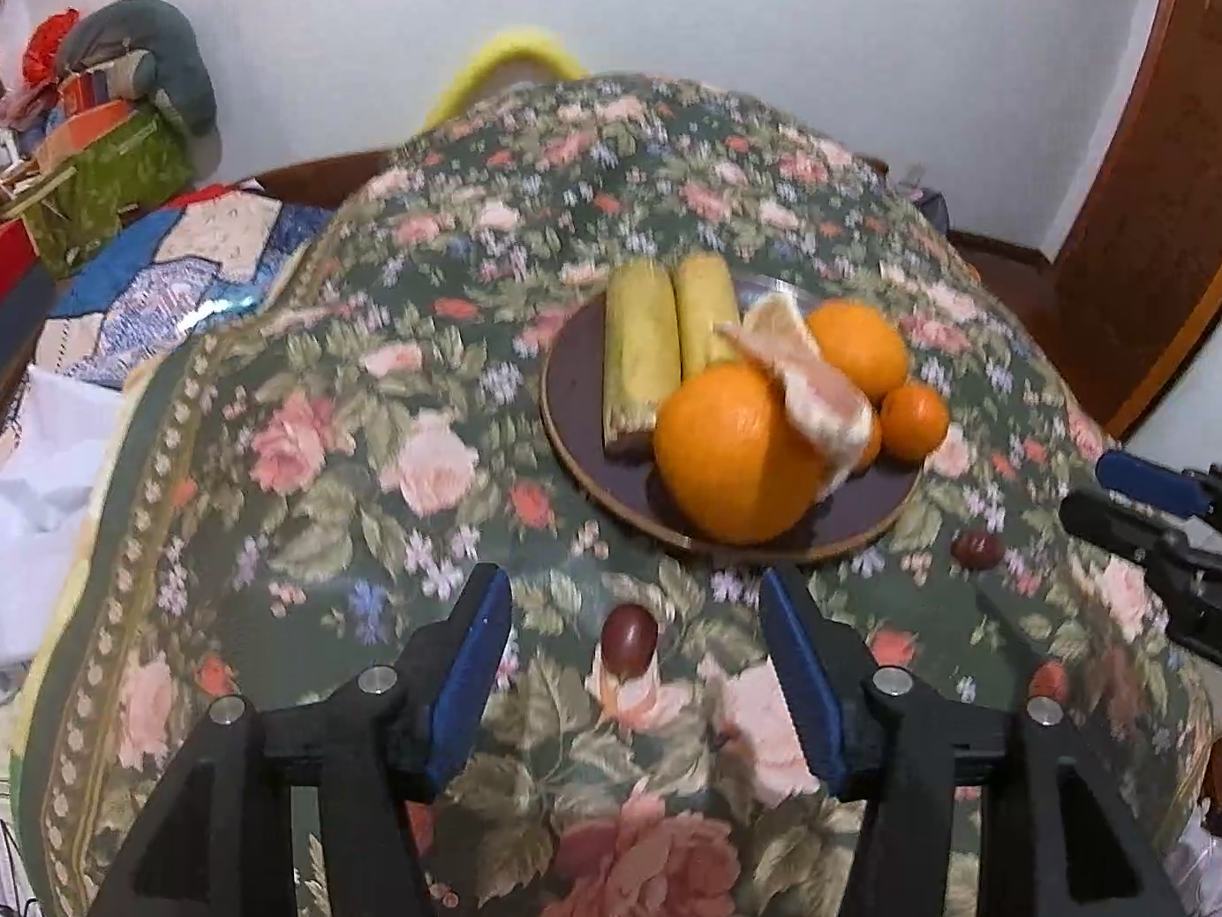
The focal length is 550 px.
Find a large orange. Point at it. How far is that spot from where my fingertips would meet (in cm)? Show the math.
Where the fingertips would meet: pixel (637, 578), depth ≈ 13.1 cm
Large orange: pixel (732, 459), depth ≈ 17.4 cm
Forward = object depth - fingertip depth = 17.4 - 13.1 = 4.3 cm
Right of the fingertips ≈ 3.0 cm
Down from the fingertips ≈ -2.7 cm
Total distance = sqrt(forward^2 + right^2 + down^2) = sqrt(4.3^2 + 3.0^2 + (-2.7)^2) = 5.9 cm
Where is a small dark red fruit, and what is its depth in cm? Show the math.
Location: (629, 631)
Opposite edges: (600, 642), (656, 642)
Size in the image = 656 - 600 = 56 px
Actual size ≈ 1.9 cm
Depth = focal length * actual size / size in the image = 550 * 1.9 / 56 = 18.7 cm
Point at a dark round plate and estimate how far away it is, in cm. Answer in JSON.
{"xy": [869, 499], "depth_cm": 23.0}
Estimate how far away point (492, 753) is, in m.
0.15
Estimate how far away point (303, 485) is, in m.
0.19
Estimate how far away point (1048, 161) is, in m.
1.44
